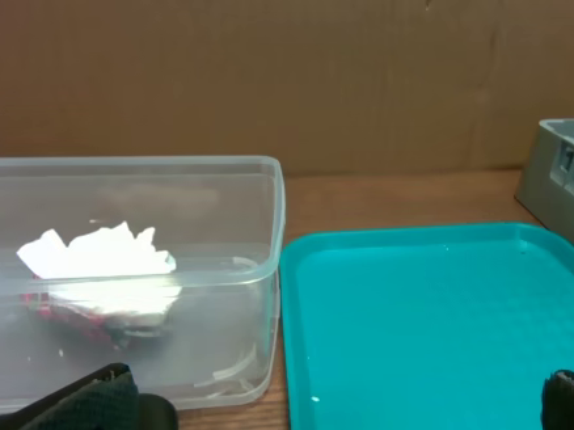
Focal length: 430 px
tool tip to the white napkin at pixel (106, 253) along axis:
21.6 cm.
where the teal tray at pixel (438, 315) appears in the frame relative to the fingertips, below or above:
Above.
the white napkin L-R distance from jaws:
18.2 cm to the left.
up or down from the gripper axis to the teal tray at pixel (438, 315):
Down.
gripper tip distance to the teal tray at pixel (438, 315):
28.2 cm.
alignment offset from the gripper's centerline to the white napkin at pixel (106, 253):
18.2 cm to the left / 8.3 cm down.
